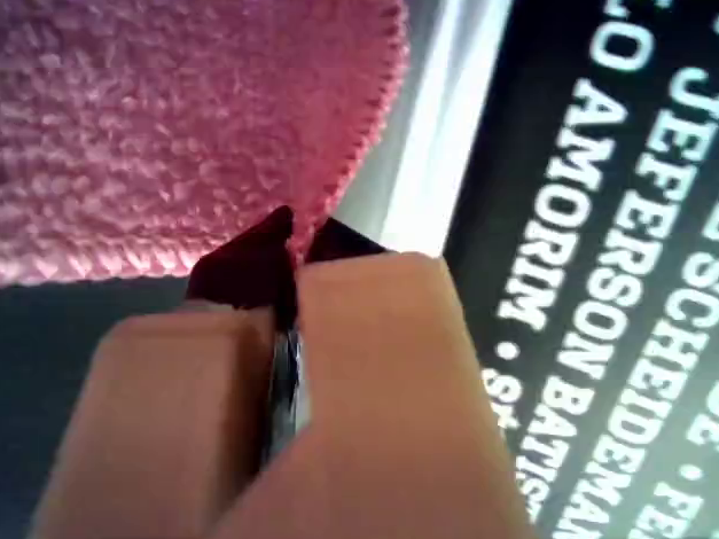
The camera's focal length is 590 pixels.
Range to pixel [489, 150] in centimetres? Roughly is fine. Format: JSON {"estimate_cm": 34}
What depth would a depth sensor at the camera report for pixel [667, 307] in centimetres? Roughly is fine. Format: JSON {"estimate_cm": 33}
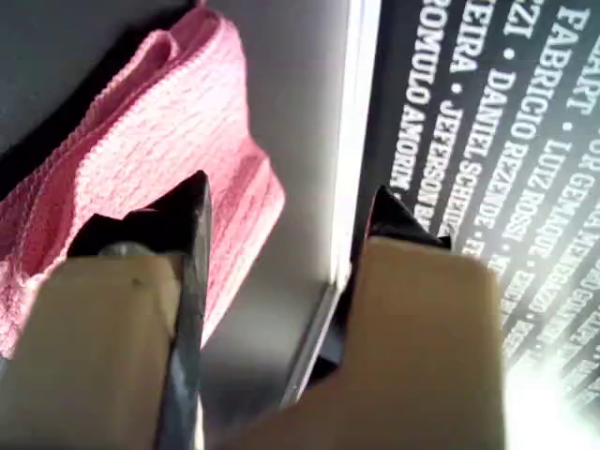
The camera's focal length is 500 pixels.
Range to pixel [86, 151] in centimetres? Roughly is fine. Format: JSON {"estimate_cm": 15}
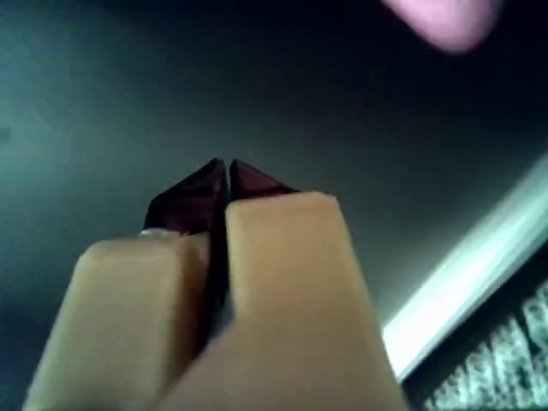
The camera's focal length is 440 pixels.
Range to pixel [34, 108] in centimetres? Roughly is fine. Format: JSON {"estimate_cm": 21}
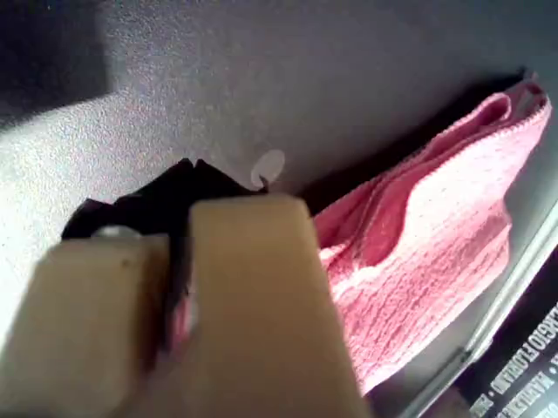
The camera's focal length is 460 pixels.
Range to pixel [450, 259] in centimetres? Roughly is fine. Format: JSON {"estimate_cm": 24}
